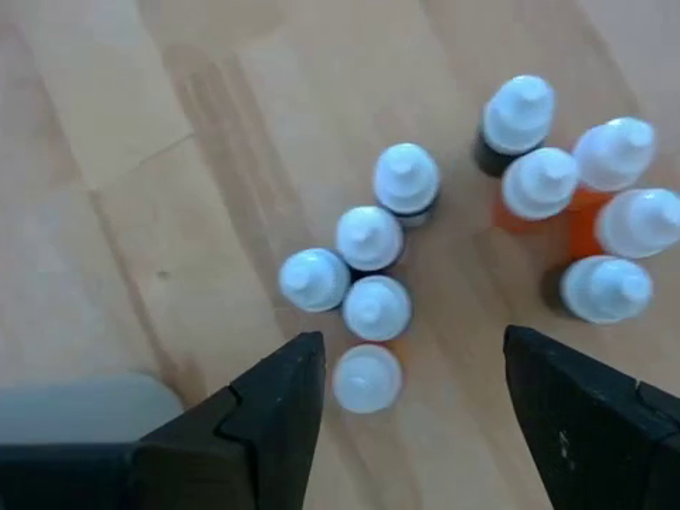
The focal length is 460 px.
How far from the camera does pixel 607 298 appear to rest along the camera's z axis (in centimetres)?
10.3

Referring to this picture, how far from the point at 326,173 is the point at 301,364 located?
92 millimetres

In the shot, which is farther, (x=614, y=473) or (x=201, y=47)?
(x=201, y=47)

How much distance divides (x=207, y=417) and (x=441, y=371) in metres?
0.099

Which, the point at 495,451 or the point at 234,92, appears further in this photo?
the point at 234,92

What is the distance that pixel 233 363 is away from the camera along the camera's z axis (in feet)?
0.536

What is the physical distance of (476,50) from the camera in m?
0.156

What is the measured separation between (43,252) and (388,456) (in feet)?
0.491

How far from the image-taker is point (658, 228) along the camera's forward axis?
101 mm

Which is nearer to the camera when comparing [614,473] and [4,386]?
[614,473]

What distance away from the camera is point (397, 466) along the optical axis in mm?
149

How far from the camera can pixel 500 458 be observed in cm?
14.3

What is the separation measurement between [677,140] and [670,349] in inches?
2.63

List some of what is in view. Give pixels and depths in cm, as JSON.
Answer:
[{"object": "small white-capped food coloring bottles", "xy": [369, 281], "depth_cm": 11.6}]

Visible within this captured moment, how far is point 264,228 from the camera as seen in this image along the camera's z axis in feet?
0.542

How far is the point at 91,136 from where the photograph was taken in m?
0.182

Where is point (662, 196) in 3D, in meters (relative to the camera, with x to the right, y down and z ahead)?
(0.075, -0.014, 0.102)

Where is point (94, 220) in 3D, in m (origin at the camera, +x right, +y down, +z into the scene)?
(-0.093, -0.013, 0.179)
